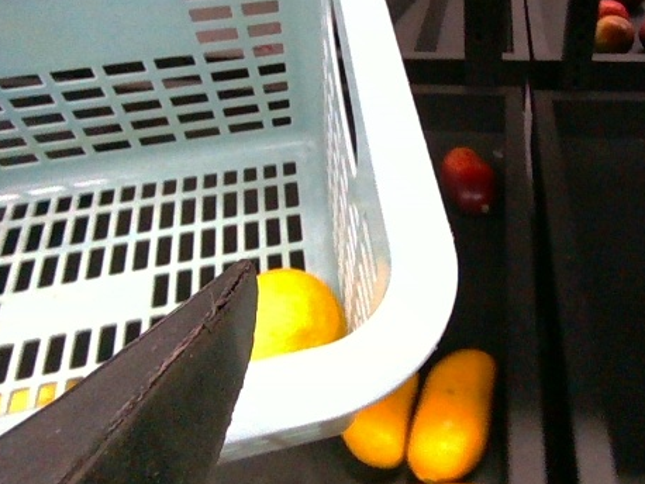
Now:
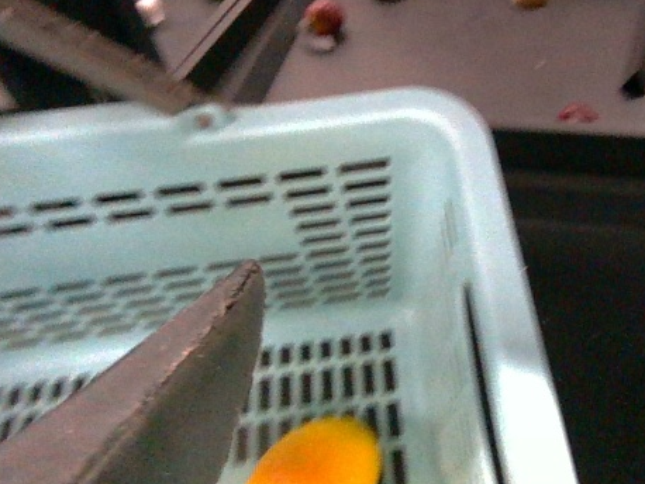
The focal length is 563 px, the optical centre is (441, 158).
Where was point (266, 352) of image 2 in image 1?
[166, 187]
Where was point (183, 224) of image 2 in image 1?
[74, 2]
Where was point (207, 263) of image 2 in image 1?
[103, 64]
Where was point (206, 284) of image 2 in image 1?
[104, 96]
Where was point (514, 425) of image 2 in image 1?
[347, 25]
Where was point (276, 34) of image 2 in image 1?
hidden
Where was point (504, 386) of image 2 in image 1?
[342, 6]
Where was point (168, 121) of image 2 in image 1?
out of view
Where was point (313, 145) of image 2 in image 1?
out of view
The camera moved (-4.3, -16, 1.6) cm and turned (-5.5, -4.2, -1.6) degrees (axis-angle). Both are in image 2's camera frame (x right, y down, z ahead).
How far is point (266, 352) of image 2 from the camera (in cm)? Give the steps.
Match in image 1: (166, 187)
Lens distortion: small
Corrected for the turn = (166, 187) rotated by (5.5, 4.2, 1.6) degrees = (215, 126)
Disparity in y = 126 − 352 = -226 px
Pixels from centre = 126 − 158 = -32 px
Depth = (focal length × move down − pixels from centre × move ahead) / disparity = (563 × (-16) − (-32) × 1.6) / (-226) = (-9008 − (-51.2)) / (-226) = -8956.8 / (-226) = 39.6 cm
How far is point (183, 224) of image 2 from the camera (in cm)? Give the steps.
Match in image 1: (74, 2)
Lens distortion: small
Corrected for the turn = (74, 2) rotated by (5.5, 4.2, 1.6) degrees = (125, -59)
Disparity in y = -59 − 224 = -283 px
Pixels from centre = -59 − 158 = -217 px
Depth = (focal length × move down − pixels from centre × move ahead) / disparity = (563 × (-16) − (-217) × 1.6) / (-283) = (-9008 − (-347.2)) / (-283) = -8660.8 / (-283) = 30.6 cm
